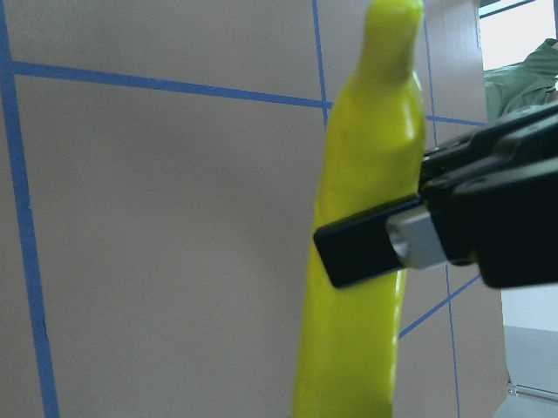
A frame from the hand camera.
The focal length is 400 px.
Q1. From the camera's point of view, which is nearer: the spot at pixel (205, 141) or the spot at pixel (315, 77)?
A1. The spot at pixel (205, 141).

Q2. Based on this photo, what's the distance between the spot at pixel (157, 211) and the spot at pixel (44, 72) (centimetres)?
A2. Approximately 14.4 cm.

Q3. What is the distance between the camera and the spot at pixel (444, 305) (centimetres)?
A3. Approximately 87.5 cm.

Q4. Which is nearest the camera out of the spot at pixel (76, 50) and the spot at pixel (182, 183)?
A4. The spot at pixel (76, 50).

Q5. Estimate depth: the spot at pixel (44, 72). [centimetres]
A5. Approximately 31.2 cm.

